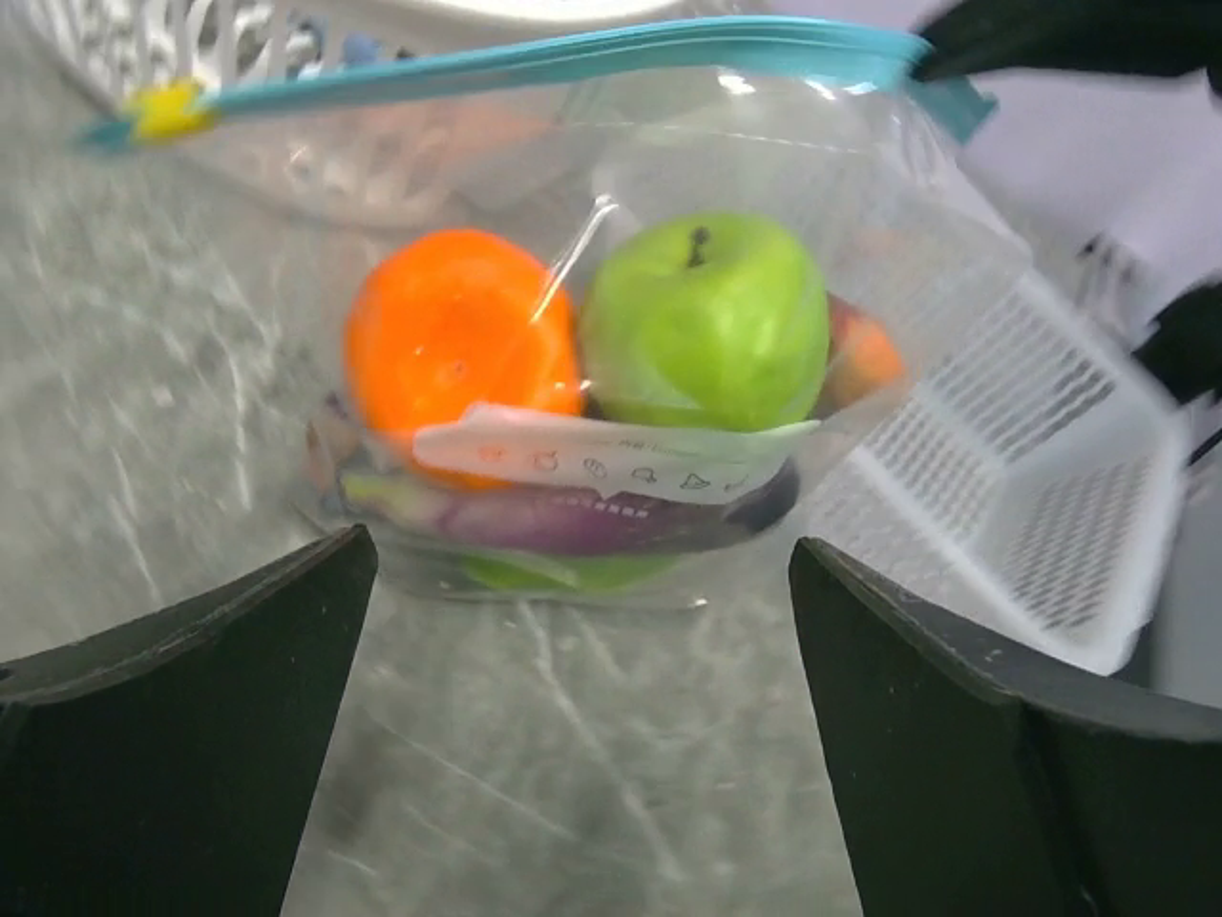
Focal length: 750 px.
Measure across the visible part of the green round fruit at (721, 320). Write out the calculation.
True span ≈ 7.4 cm
Edge pixels: (584, 312), (827, 327)
Span in pixels = √((827 − 584)² + (327 − 312)²) = 243 px
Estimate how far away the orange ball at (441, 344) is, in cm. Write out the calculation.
True span ≈ 7.2 cm
Edge pixels: (348, 376), (569, 302)
Span in pixels = √((569 − 348)² + (376 − 302)²) = 233 px
Depth = focal length × true span ÷ span in pixels = 750 × 7.2 ÷ 233 = 23.2 cm
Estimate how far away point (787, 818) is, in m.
0.351
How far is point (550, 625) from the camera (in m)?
0.353
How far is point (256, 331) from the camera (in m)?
0.369
